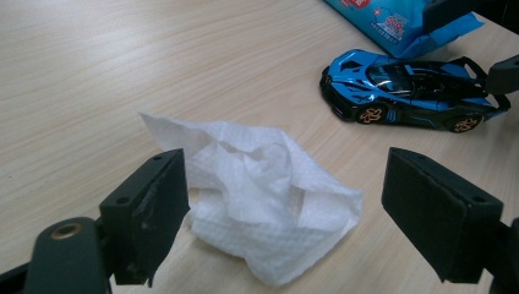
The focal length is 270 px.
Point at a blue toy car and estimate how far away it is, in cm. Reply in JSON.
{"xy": [381, 88], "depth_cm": 21.0}
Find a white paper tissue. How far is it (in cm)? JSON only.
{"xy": [274, 211], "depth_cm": 12.1}
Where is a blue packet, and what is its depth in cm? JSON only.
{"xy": [388, 20], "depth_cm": 27.3}
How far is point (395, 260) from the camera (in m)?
0.16
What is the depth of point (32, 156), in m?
0.15
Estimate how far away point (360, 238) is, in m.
0.16
